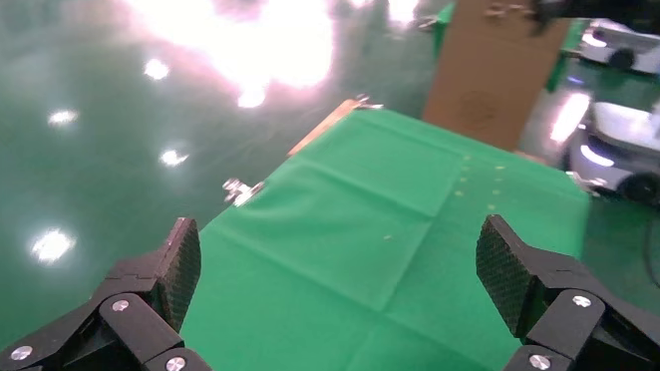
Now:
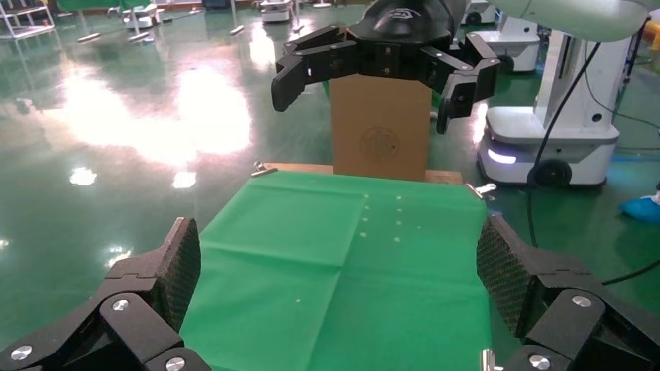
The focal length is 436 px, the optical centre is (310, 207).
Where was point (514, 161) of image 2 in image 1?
[609, 164]
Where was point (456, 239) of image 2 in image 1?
[551, 224]
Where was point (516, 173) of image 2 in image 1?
[606, 177]
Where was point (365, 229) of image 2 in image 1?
[461, 189]
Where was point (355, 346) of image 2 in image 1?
[436, 294]
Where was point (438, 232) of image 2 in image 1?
[534, 212]
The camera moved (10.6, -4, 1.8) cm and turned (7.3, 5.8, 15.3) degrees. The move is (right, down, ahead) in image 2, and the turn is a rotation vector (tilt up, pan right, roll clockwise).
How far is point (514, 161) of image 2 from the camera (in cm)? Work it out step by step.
In image 1: (609, 164)
Lens distortion: small
With the camera's turn undone = (609, 164) rotated by (-7.3, -5.8, -15.3) degrees = (532, 154)
Disparity in x = 532 − 514 = 18 px
Pixels from centre = 532 − 310 = 222 px
Depth = (focal length × move right − pixels from centre × move ahead) / disparity = (436 × 10.6 − 222 × 1.8) / 18 = (4621.6 − 399.6) / 18 = 4222 / 18 = 234.6 cm
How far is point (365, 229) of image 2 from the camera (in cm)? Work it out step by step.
In image 1: (461, 189)
Lens distortion: small
With the camera's turn undone = (461, 189) rotated by (-7.3, -5.8, -15.3) degrees = (411, 211)
Disparity in x = 411 − 365 = 46 px
Pixels from centre = 411 − 310 = 101 px
Depth = (focal length × move right − pixels from centre × move ahead) / disparity = (436 × 10.6 − 101 × 1.8) / 46 = (4621.6 − 181.8) / 46 = 4439.8 / 46 = 96.5 cm
